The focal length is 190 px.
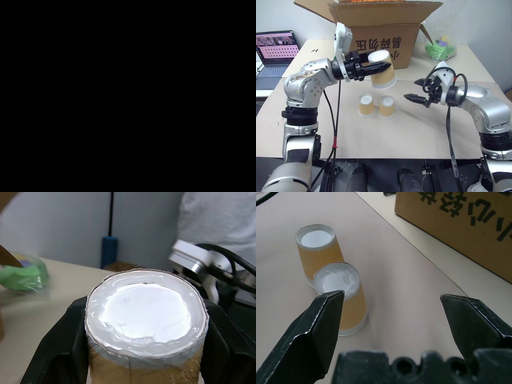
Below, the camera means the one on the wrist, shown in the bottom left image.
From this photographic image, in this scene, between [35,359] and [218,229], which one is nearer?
[35,359]

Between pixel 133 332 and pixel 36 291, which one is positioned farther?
pixel 36 291

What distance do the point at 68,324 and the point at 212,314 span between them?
53mm

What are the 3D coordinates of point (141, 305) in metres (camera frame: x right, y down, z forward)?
(0.005, 0.006, 0.071)

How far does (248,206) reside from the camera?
2.920 ft

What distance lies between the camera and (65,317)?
2.71 inches

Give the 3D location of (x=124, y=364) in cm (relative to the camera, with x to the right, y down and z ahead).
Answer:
(-0.1, 2.4, 5.8)

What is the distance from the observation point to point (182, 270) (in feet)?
0.634

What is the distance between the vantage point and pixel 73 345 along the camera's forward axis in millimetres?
57

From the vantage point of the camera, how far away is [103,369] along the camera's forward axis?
6.3 cm

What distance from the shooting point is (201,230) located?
96.1 centimetres

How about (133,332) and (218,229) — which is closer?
(133,332)

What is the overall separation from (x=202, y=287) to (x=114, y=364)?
168 mm

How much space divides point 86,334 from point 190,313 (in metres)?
0.038

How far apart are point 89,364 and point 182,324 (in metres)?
0.038

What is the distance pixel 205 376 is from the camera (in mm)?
71

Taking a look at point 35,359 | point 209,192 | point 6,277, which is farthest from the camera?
point 209,192

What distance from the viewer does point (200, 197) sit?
0.923m

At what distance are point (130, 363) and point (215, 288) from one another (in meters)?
0.185

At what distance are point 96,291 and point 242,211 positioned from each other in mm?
1060

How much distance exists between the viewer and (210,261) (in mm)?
173

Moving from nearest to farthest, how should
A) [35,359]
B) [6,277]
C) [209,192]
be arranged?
[35,359] → [6,277] → [209,192]

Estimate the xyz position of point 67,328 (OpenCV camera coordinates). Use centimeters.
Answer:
(-2.1, 1.4, 6.3)
